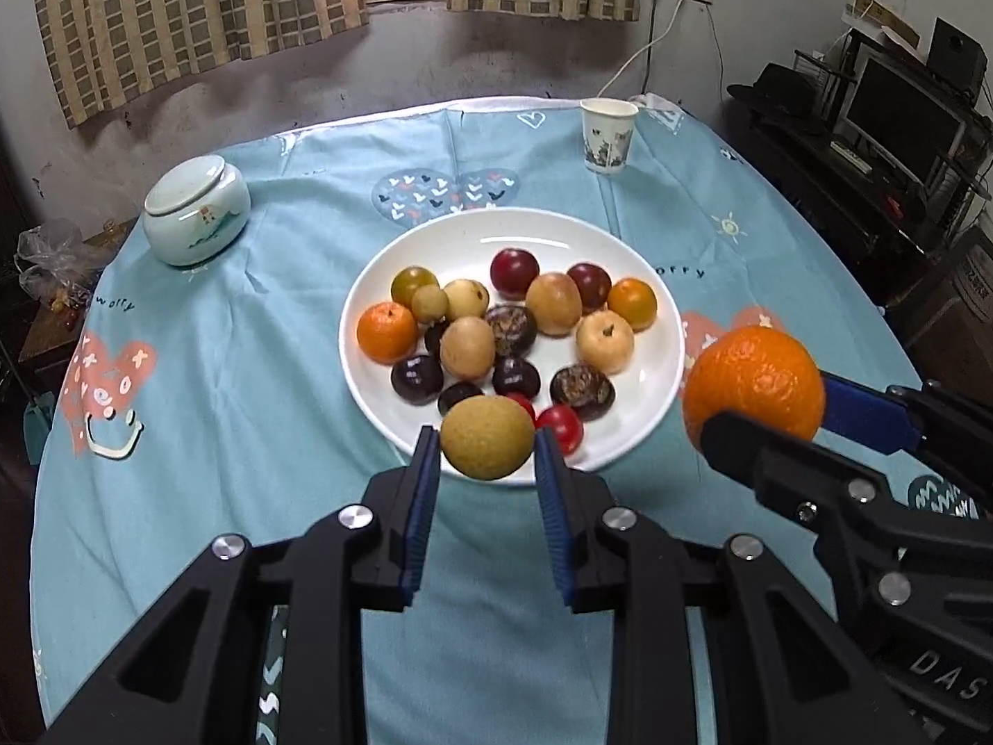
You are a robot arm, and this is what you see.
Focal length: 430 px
How much is the width of the brown-yellow pear? Use centimetres. Return JSON.
Answer:
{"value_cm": 2.6}
What distance is there between the brown-yellow pear @ (487, 436) and the white plate @ (638, 397)? Use centimetres. Return JSON.
Answer:
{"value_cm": 20.4}
What's the z-distance of the white plate from the camera? Use centimetres. Return JSON.
Answer:
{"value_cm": 28.4}
